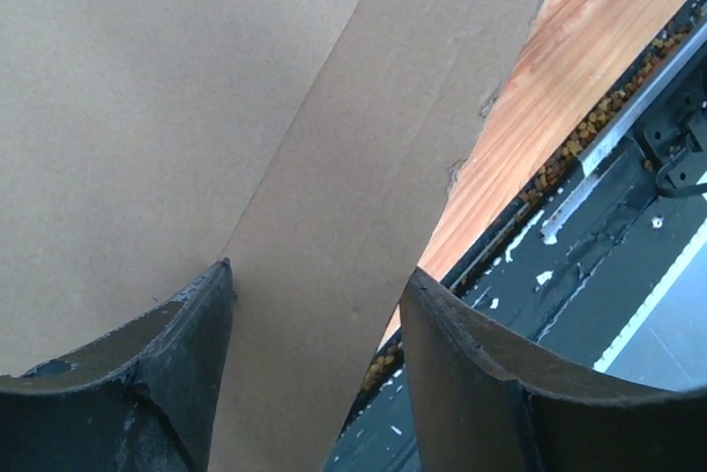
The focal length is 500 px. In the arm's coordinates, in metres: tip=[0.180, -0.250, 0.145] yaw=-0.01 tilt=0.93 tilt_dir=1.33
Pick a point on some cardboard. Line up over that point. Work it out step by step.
Cardboard: pixel (68, 75)
Spot straight below the gripper: (316, 272)
Gap right in the picture ≈ -0.082 m
Gap up in the picture ≈ 0.073 m
Picture right, in the arm's axes = (cos(yaw), sin(yaw)) = (cos(-0.01), sin(-0.01)) = (1.000, -0.010)
Picture up, in the arm's axes = (-sin(yaw), cos(yaw)) = (0.010, 1.000)
Move = gap right × picture right + gap up × picture up = -0.082 × (1.000, -0.010) + 0.073 × (0.010, 1.000) = (-0.081, 0.074) m
Goal = tip + move = (0.180, -0.250) + (-0.081, 0.074) = (0.099, -0.176) m
Distance to move = √((-0.081)² + 0.074²) = 0.110 m
Lined up already (within 0.02 m)? 0.110 ≥ 0.02, so no
